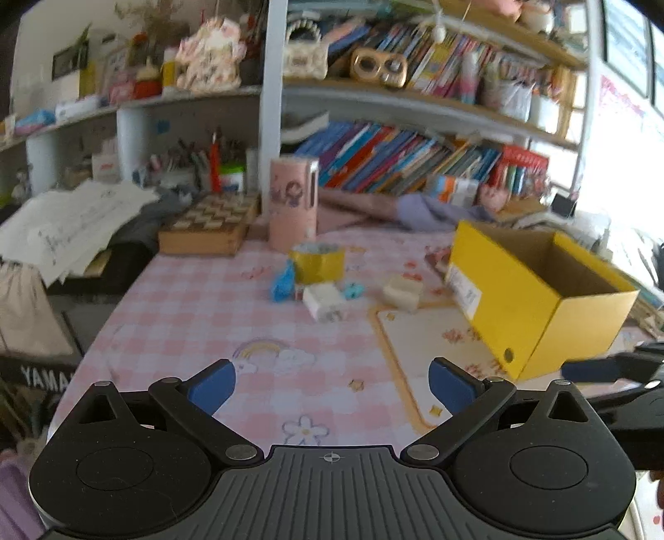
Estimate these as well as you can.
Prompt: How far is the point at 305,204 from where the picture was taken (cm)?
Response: Measured from the camera, the point at 305,204 is 51.4 cm away.

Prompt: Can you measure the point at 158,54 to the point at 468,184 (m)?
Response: From the point at 158,54 to the point at 468,184 it is 0.935 m.

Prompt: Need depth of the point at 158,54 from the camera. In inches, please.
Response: The camera sees the point at 158,54 at a depth of 21.6 in.

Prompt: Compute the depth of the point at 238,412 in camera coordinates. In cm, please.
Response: Looking through the camera, the point at 238,412 is about 26.6 cm away.

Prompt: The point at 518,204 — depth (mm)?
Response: In this image, the depth of the point at 518,204 is roughly 784 mm.

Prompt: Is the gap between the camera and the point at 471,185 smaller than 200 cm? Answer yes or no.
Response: Yes

